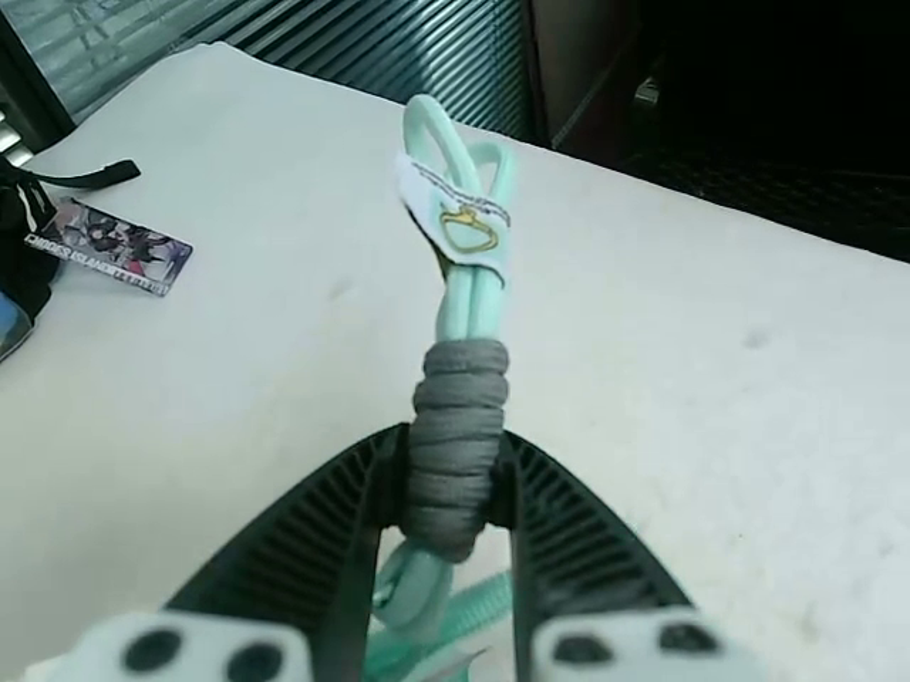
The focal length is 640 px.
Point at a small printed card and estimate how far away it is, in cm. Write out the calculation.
Pixel: (115, 245)
Edge pixels: (99, 270), (119, 219)
Size in pixels = √((119 − 99)² + (270 − 219)²) = 55 px
Physical size ≈ 4.0 cm
Depth = focal length × physical size ÷ size in pixels = 640 × 4.0 ÷ 55 = 46.5 cm
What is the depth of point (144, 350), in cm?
42.3
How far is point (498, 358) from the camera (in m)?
0.136
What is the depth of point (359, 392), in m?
0.395
